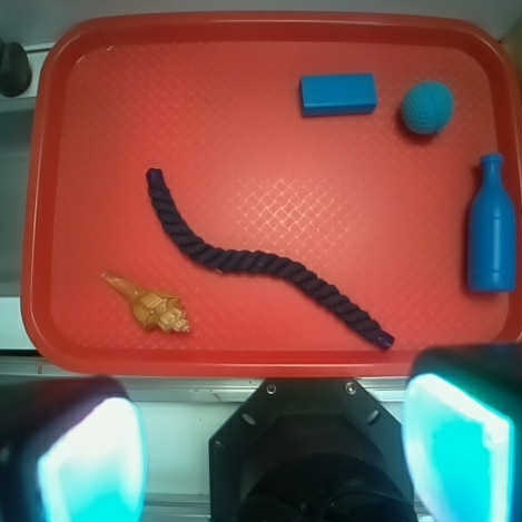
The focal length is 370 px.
Edge to edge, the blue block located at column 338, row 95 spans 32 mm.
The physical length of the blue block located at column 338, row 95 comes to roughly 61 mm.
Straight-line distance, the blue bottle pin located at column 491, row 228 to the blue block located at column 338, row 95: 159 mm.
